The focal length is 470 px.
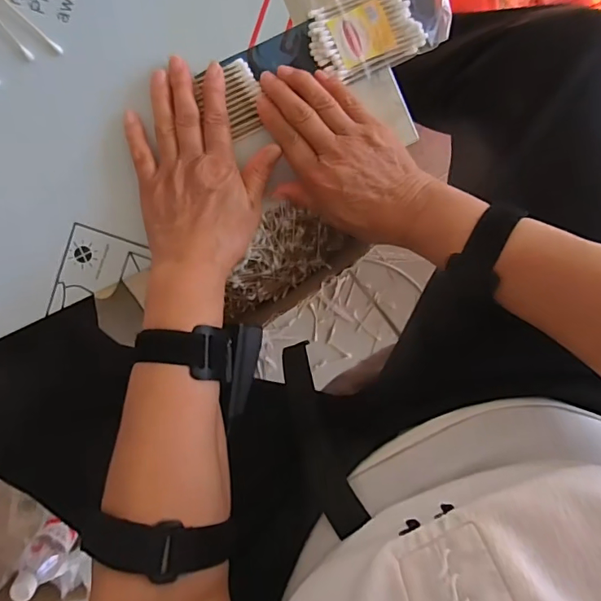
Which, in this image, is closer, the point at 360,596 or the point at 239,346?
the point at 360,596

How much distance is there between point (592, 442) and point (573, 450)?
16 mm

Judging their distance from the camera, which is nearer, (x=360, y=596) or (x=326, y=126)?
(x=360, y=596)

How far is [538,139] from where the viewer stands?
0.353 meters

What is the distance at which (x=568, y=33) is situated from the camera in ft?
1.102

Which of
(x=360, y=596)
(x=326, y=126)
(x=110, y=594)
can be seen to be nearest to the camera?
(x=360, y=596)

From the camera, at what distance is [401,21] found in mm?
336

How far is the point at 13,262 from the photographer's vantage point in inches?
14.73

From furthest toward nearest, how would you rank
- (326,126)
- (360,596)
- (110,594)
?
(326,126) > (110,594) > (360,596)

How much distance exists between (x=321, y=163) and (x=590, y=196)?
205 millimetres

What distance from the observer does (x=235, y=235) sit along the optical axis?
344mm

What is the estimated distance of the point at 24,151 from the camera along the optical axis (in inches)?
13.89

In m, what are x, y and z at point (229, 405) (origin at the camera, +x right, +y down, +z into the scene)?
(-0.052, 0.072, 0.353)

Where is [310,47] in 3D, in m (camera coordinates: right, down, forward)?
(0.008, -0.204, 0.346)

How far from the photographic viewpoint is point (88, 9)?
32.9 cm

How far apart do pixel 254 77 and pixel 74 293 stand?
0.233 metres

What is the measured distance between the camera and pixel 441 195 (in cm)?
32.5

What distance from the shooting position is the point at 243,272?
77.9 centimetres

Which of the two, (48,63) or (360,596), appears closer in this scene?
(360,596)

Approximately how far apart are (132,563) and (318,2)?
0.396 metres

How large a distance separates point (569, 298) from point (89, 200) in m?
0.354

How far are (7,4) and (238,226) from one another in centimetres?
24.5

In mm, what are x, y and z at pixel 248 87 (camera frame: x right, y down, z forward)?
(-42, -174, 351)
